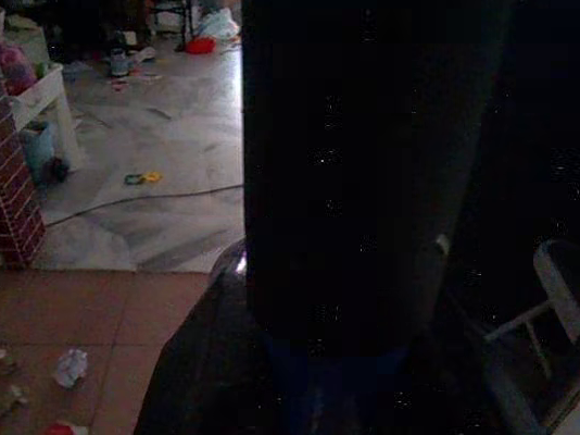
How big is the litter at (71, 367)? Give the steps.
Real size ~ 8.7 cm
Endpoints: (65, 386), (78, 349)
Apparent size = sqrt((78 - 65)**2 + (386 - 349)**2) = 39 px
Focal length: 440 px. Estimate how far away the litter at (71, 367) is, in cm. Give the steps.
Distance = focal length * real size / apparent size = 440 * 8.7 / 39 = 98.2 cm
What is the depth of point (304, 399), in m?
0.06
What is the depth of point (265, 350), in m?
0.06
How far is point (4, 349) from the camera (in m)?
1.05
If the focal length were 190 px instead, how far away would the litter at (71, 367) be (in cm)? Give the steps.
Distance = focal length * real size / apparent size = 190 * 8.7 / 39 = 42.4 cm
